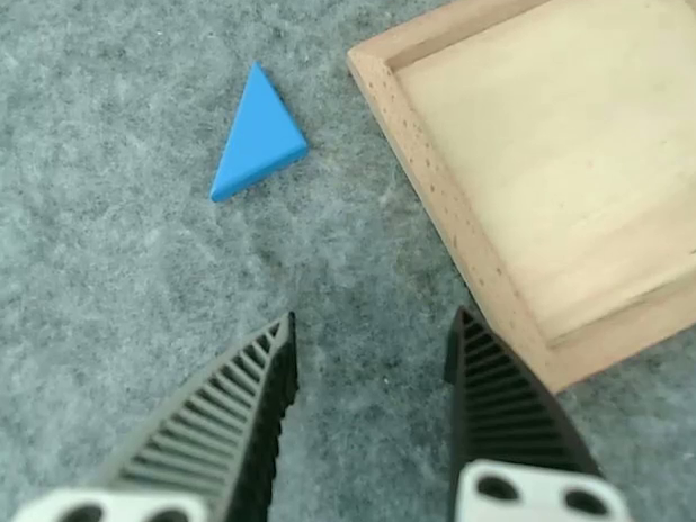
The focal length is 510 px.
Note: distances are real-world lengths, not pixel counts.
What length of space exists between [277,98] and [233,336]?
73 mm

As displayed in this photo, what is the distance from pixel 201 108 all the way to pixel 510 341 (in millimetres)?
117

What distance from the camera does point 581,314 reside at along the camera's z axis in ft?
0.459

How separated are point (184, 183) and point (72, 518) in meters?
0.106

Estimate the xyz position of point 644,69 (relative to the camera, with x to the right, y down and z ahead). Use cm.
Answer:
(8.8, -5.7, 15.3)

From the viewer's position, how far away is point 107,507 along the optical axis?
0.071 meters

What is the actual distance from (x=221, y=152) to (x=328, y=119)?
0.114 ft

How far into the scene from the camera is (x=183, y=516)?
0.071 m

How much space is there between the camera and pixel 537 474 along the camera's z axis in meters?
0.077

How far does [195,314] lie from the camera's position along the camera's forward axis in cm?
15.0

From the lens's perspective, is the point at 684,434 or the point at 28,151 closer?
the point at 684,434

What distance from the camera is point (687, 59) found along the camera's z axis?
15.3 cm

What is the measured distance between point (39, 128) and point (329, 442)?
135 mm

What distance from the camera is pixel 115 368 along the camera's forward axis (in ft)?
0.488

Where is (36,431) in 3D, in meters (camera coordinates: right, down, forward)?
(-0.090, 0.049, 0.147)

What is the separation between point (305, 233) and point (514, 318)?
64 mm

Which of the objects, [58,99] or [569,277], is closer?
[569,277]

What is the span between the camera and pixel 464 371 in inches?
4.19

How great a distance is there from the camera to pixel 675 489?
5.15 inches

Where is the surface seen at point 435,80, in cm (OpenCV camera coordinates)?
(2.7, -5.5, 15.7)
